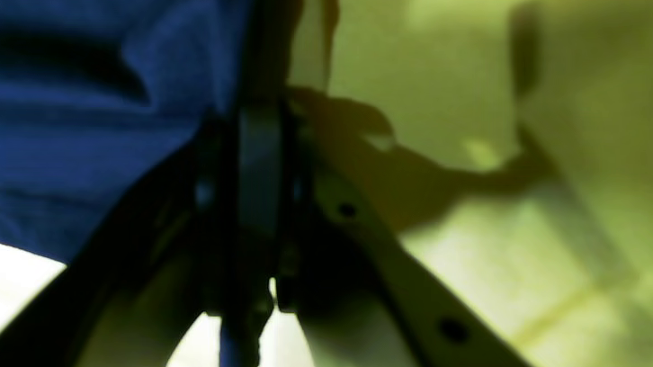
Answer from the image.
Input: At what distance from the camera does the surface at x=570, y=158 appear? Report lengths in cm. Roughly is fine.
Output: 11
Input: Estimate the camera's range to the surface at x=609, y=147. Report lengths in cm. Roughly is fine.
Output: 10
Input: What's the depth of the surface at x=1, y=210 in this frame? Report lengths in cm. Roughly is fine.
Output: 16
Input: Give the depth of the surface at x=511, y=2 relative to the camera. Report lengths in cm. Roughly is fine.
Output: 10
